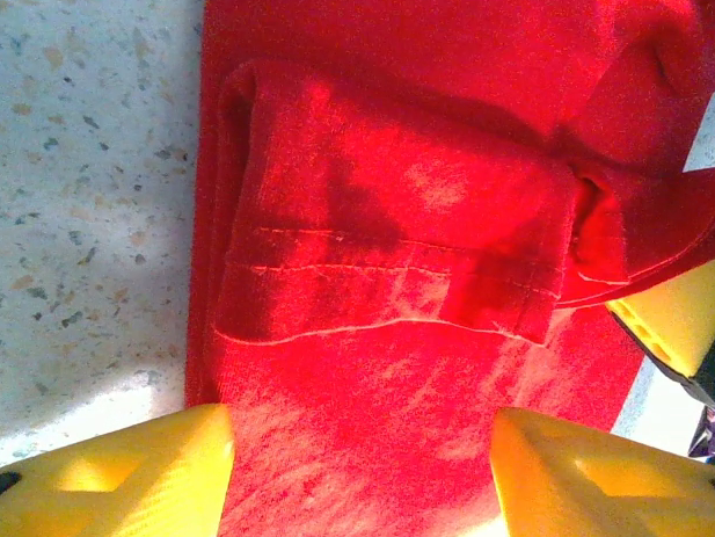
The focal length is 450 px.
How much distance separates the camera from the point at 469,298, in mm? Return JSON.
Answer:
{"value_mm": 123}
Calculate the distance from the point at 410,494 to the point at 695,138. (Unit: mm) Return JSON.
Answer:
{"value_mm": 226}
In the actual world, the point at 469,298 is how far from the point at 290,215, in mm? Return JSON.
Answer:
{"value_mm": 61}
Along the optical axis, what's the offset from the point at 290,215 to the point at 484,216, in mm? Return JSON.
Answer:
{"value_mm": 32}
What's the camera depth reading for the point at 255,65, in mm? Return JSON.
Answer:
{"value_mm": 77}
